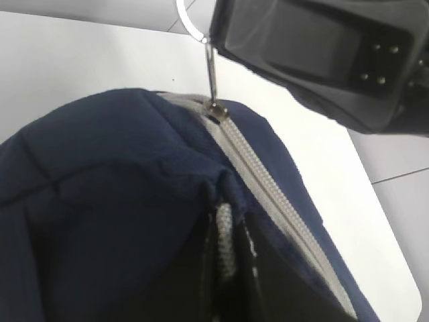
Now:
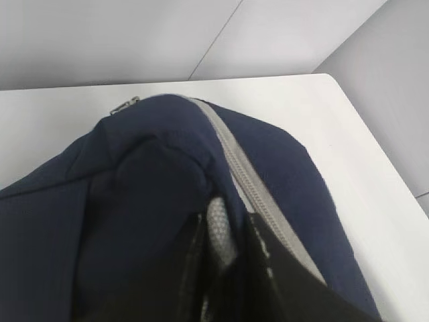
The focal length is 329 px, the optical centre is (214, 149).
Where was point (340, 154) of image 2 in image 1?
[308, 136]
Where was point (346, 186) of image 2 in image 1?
[311, 168]
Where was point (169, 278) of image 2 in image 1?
on the gripper
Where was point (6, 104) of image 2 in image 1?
out of view
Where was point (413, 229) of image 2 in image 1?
[364, 215]
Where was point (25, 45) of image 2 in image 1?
out of view
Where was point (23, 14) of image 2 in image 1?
out of view
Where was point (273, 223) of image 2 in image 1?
moved
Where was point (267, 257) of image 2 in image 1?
on the gripper
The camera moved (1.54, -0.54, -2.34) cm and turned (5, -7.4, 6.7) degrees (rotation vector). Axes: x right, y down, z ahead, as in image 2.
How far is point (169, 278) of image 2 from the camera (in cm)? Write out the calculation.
In image 1: it moves with the camera, so can't triangulate
Depth by eye ≈ 7.7 cm
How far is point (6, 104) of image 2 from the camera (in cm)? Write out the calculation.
In image 1: out of view, so can't triangulate
Depth by eye ≈ 30.8 cm
